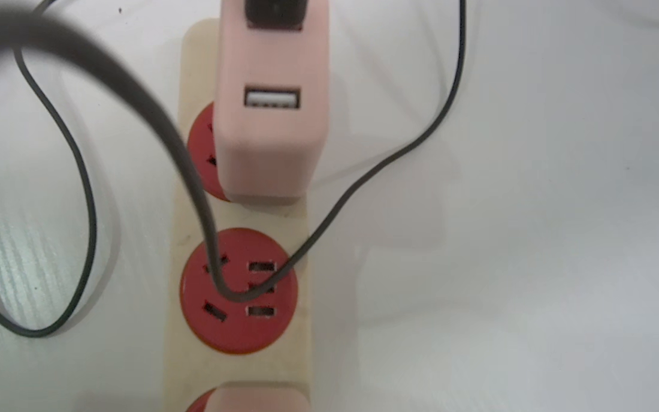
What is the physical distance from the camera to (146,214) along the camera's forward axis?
14.7cm

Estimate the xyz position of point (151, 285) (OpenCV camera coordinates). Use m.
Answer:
(-0.067, 0.028, 0.140)

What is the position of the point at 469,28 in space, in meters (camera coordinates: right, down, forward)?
(0.060, -0.073, 0.197)

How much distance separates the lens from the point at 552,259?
0.17 meters

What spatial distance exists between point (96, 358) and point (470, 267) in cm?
14.3

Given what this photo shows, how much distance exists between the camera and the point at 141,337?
135 millimetres

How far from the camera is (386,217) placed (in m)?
0.17

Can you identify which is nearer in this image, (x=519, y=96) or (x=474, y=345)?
(x=474, y=345)

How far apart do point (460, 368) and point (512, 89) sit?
11.1 centimetres

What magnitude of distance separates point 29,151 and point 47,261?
0.04 metres

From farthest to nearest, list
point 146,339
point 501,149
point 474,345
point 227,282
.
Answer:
point 501,149
point 474,345
point 146,339
point 227,282

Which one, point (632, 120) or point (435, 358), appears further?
point (632, 120)

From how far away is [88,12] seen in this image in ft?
0.55

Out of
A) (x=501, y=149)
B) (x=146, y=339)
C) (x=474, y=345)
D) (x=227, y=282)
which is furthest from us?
(x=501, y=149)

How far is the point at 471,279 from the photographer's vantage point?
0.17 meters

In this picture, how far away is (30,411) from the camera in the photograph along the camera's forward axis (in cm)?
12.1

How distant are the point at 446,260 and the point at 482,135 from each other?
5.3cm

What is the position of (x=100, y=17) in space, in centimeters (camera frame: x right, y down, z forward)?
(-10.2, -7.9, 16.7)

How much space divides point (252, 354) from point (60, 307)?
0.08 m

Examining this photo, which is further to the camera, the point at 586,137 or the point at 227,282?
the point at 586,137

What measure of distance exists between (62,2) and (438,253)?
191 mm

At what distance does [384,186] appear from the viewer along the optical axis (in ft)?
0.55

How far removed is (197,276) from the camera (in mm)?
114
